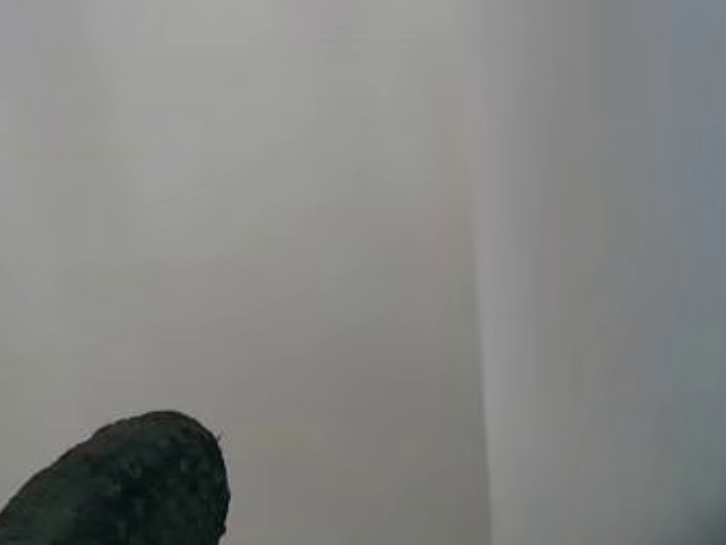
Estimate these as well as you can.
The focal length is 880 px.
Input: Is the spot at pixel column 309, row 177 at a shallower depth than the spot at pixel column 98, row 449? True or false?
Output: False
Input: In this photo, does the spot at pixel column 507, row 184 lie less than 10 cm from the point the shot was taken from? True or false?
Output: True
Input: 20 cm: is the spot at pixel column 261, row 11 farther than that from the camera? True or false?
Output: True
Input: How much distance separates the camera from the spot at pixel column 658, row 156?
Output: 7.3 cm
